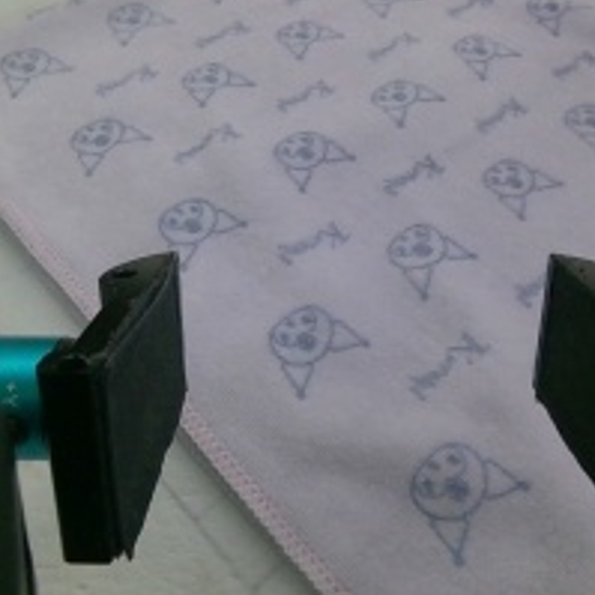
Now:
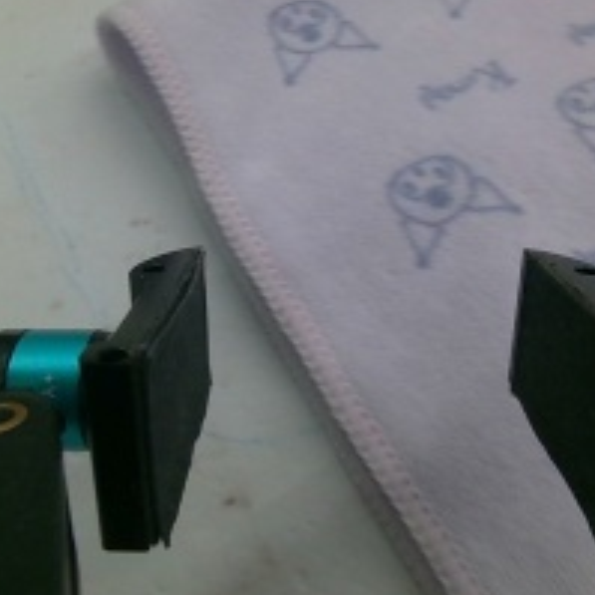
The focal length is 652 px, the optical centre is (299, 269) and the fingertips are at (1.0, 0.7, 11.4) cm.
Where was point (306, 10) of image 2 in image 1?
[25, 55]
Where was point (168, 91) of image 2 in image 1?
out of view
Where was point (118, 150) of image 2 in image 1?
out of view
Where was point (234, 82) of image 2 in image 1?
out of view
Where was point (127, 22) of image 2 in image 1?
out of view
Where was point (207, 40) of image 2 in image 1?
out of view
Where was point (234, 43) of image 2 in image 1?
out of view
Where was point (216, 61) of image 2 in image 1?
out of view
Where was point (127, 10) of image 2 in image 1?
out of view
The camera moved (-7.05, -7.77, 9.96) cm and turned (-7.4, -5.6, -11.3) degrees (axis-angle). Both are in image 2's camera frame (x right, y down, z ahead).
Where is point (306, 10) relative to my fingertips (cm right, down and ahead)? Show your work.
Match in image 1: (25, 55)
Lens distortion: small
With the camera's turn undone = (25, 55) rotated by (7.4, 5.6, 11.3) degrees = (140, -79)
Parallax in x = 140 − 306 = -166 px
Pixels from centre = 140 − 299 = -159 px
Depth = (focal length × move right − pixels from centre × move ahead) / parallax = (652 × (-7.05) − (-159) × 9.96) / (-166) = (-4596.6 − (-1583.64)) / (-166) = -3012.96 / (-166) = 18.2 cm
Right of the camera = (x − centre x) × depth / focal length = (306 − 299) × 18.2 / 652 = 0.2 cm
Down from the camera = (y − centre y) × depth / focal length = (10 − 269) × 18.2 / 652 = -7.2 cm
Offset = (right, down, depth) − fingertips = (0.2, -7.2, 18.2) − (1.0, 0.7, 11.4) = (-0.8, -7.9, 6.8) cm
Between the fingers? no
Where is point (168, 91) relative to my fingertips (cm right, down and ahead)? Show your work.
Match in image 1: out of view, so can't triangulate
Depth ≈ 16.2 cm
Right of the camera = (x − centre x) × depth / focal length = (168 − 299) × 16.2 / 652 = -3.3 cm
Down from the camera = (y − centre y) × depth / focal length = (91 − 269) × 16.2 / 652 = -4.4 cm
Offset = (right, down, depth) − fingertips = (-3.3, -4.4, 16.2) − (1.0, 0.7, 11.4) = (-4.3, -5.1, 4.8) cm
Between the fingers? no
